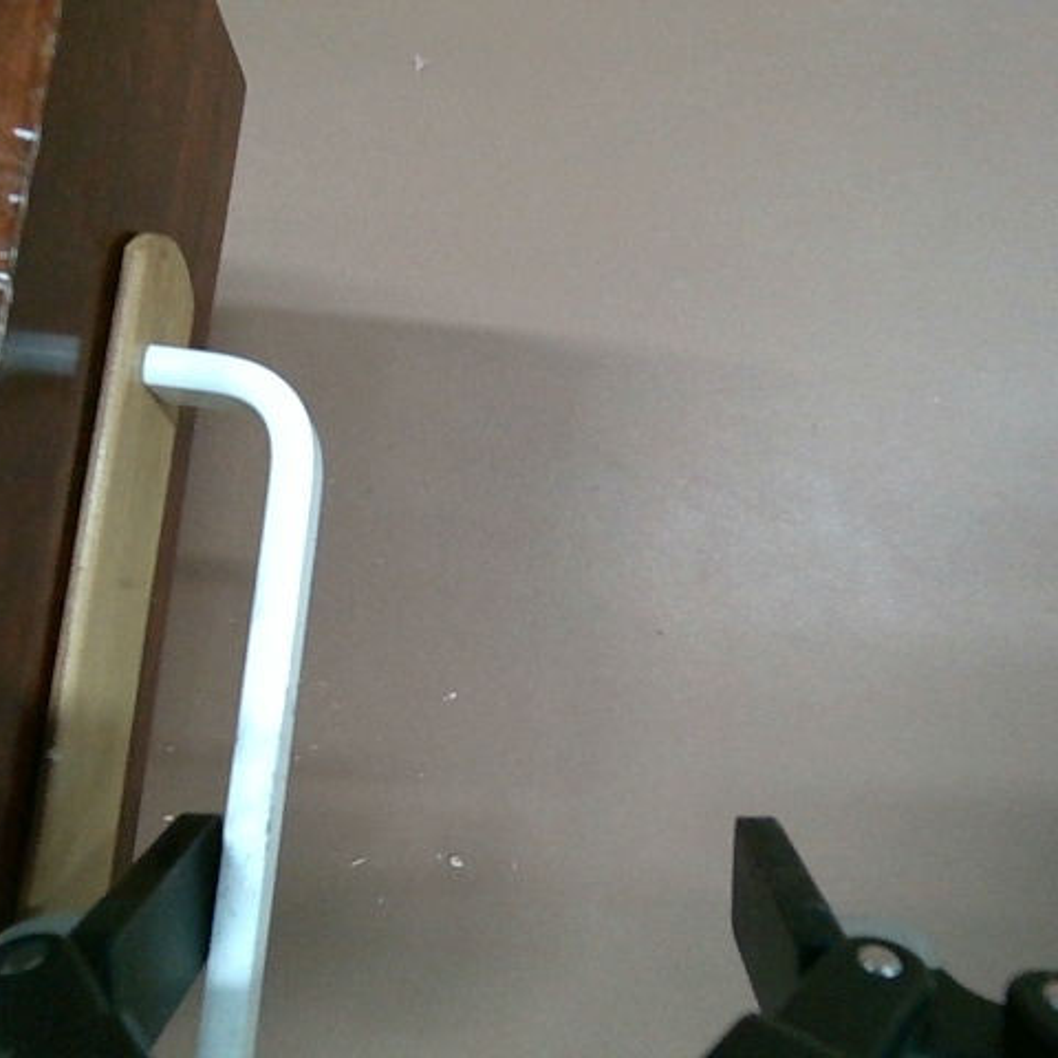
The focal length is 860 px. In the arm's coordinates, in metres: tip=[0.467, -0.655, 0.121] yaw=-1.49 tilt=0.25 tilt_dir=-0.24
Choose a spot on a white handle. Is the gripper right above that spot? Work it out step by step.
White handle: at (274, 642)
Where the gripper would land: (478, 775)
Offset right in the image ≈ -0.033 m
Offset up in the image ≈ 0.042 m
Image right, in the arm's axes = (cos(yaw), sin(yaw)) = (cos(-1.49), sin(-1.49)) = (0.081, -0.997)
Image up, in the arm's axes = (-sin(yaw), cos(yaw)) = (0.997, 0.081)
Move = offset right * image right + offset up * image up = -0.033 * (0.081, -0.997) + 0.042 * (0.997, 0.081) = (0.039, 0.036) m
Goal = tip + move = (0.467, -0.655) + (0.039, 0.036) = (0.506, -0.619) m
Distance to move = sqrt(0.039^2 + 0.036^2) = 0.053 m
Lined up (within 0.02 m)? 0.053 >= 0.02, so no
